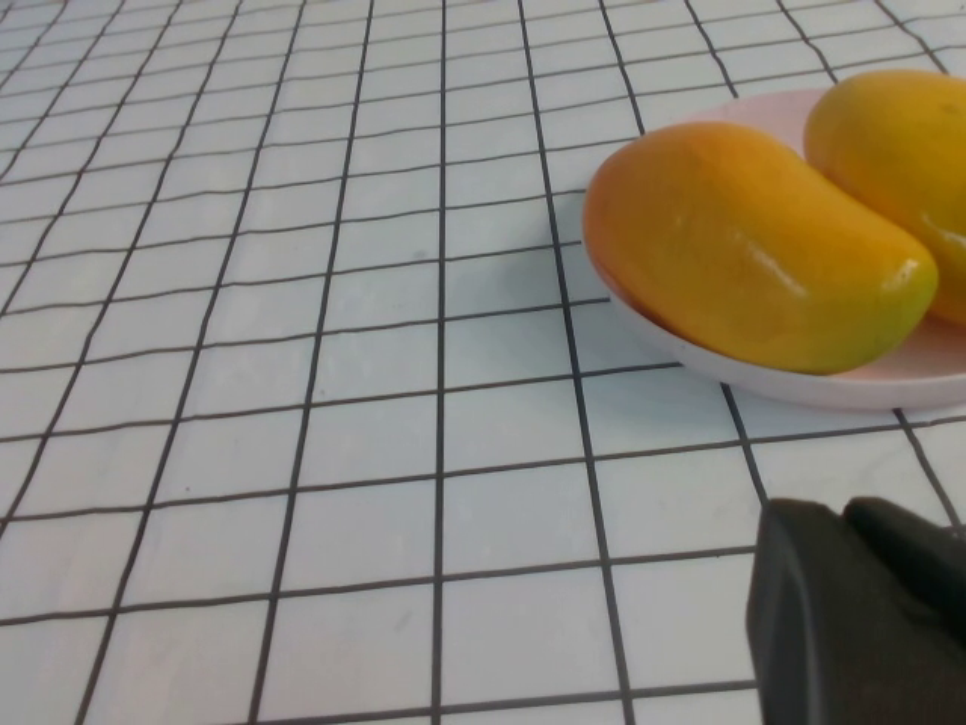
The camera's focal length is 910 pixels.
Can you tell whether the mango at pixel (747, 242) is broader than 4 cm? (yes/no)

yes

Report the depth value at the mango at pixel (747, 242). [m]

0.276 m

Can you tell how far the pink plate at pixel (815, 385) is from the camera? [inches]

11.0 in

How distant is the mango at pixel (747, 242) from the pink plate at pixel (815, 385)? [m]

0.049 m

